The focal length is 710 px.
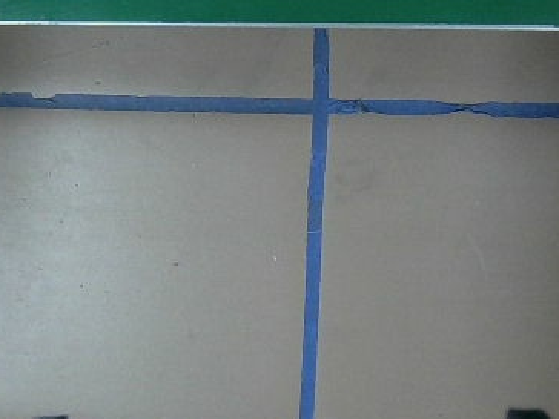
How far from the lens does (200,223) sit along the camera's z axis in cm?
48.2

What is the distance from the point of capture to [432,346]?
50.6 cm

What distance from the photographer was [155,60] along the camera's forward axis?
0.458 meters

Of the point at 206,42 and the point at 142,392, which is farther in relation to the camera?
the point at 142,392

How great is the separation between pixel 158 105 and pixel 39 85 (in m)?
0.081

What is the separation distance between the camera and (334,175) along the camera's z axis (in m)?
0.478

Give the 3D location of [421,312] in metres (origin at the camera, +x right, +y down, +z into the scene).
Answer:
(0.097, 0.070, 0.500)

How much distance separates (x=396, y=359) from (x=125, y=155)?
235 mm

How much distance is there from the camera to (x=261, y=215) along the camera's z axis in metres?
0.482

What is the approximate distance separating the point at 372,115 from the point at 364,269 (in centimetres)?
10.5

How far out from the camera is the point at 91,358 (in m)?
0.500

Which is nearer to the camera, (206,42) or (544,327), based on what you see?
(206,42)

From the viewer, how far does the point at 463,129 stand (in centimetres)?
47.4

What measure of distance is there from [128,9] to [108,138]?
0.374ft

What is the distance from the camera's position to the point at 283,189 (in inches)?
18.85

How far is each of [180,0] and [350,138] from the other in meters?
0.154

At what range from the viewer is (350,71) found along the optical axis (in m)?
0.464

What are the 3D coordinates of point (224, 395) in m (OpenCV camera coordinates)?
(-0.039, 0.131, 0.509)

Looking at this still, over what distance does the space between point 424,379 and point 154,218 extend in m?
0.220

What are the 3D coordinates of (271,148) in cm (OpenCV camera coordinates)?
(-0.6, -4.1, 47.2)
